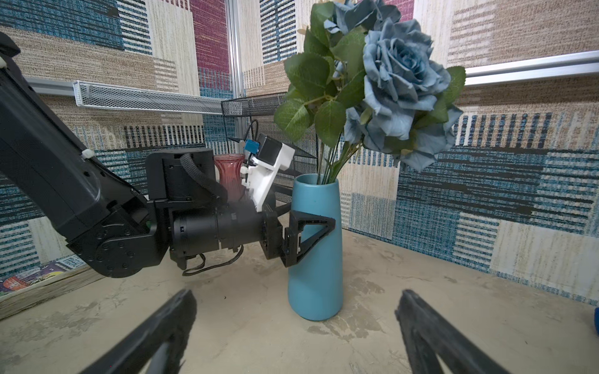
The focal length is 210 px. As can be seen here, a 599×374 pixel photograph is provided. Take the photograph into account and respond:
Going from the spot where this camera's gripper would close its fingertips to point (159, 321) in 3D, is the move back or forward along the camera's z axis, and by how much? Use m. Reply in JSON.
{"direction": "back", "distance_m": 0.021}

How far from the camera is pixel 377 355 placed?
0.295 metres

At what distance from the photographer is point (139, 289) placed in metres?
0.424

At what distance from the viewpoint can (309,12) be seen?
62.0 centimetres

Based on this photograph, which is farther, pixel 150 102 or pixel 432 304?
pixel 150 102

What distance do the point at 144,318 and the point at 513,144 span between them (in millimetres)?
755

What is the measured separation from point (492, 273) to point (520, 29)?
18.27 inches

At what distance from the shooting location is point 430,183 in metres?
0.525

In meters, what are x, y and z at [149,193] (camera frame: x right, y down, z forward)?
(-0.164, 0.009, 0.237)

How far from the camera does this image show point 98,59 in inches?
21.98

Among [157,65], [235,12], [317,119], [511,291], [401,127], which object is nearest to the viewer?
[401,127]

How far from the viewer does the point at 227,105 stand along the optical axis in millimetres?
717

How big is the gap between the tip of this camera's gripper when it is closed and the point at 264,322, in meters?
0.306

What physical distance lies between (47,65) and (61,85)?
0.171ft

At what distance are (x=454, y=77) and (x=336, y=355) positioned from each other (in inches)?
14.43

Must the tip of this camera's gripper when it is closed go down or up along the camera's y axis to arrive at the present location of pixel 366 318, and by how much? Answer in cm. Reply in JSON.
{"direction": "down", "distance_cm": 15.9}

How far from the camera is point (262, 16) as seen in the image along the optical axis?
2.401 feet

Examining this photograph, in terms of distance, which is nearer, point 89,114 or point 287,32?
point 89,114

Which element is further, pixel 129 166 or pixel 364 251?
pixel 129 166

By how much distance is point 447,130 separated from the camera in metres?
0.241

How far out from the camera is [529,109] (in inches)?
15.67

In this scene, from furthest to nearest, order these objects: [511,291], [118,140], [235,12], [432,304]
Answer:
[235,12], [118,140], [511,291], [432,304]

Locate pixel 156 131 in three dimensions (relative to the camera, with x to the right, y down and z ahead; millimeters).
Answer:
(-454, -163, 686)

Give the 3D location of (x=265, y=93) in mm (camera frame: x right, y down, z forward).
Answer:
(-119, -326, 802)

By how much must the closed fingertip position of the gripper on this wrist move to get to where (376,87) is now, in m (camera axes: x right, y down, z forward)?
(0.082, -0.142, 0.118)

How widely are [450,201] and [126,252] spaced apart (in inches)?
24.36

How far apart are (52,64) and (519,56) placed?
99.9 cm
